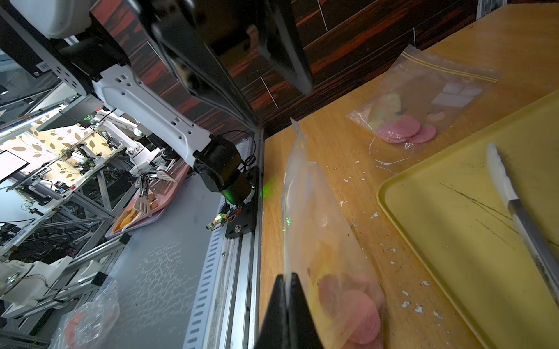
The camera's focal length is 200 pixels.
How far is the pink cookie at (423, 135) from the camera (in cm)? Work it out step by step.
Real span ≈ 4.4 cm
Edges: (415, 143), (433, 126)
Apparent span = √((433 − 415)² + (143 − 126)²) = 25 px
Depth = focal length × real span / apparent span = 200 × 4.4 / 25 = 35.2 cm
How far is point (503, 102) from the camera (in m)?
0.30
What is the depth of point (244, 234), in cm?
39.5
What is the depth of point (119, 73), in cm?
30.4
